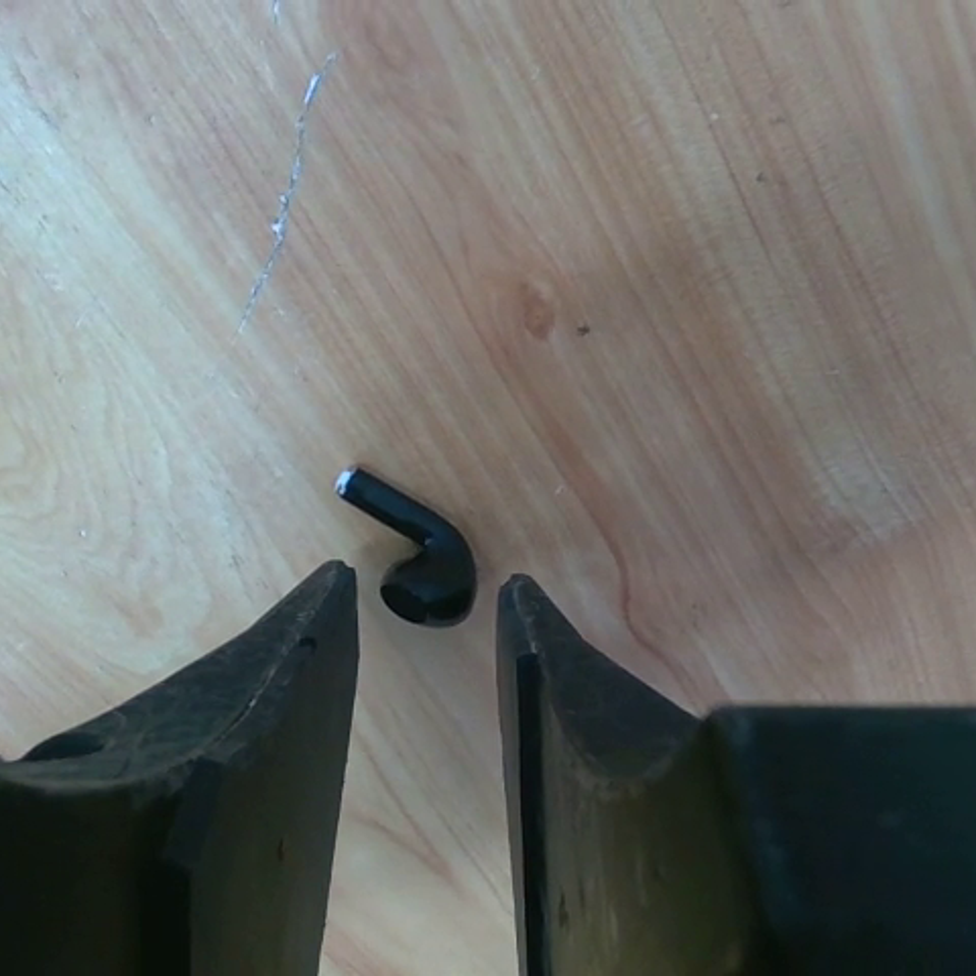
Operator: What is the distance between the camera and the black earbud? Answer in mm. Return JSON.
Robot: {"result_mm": 152}
